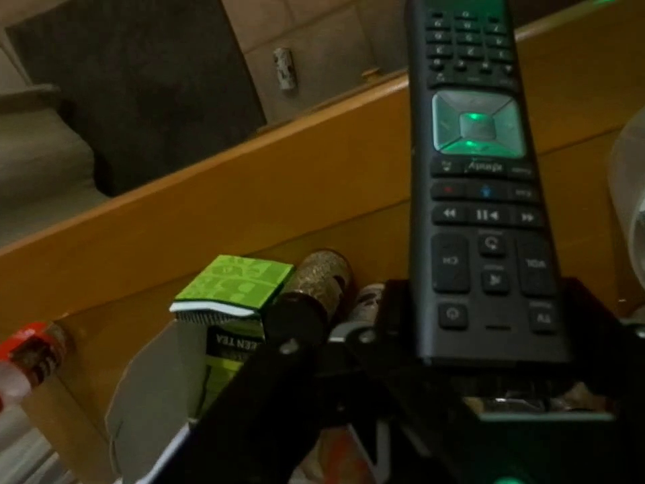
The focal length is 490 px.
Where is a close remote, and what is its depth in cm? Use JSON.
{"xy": [483, 259], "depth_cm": 14.6}
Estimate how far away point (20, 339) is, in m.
0.475
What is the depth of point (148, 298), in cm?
48.2
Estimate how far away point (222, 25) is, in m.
1.261
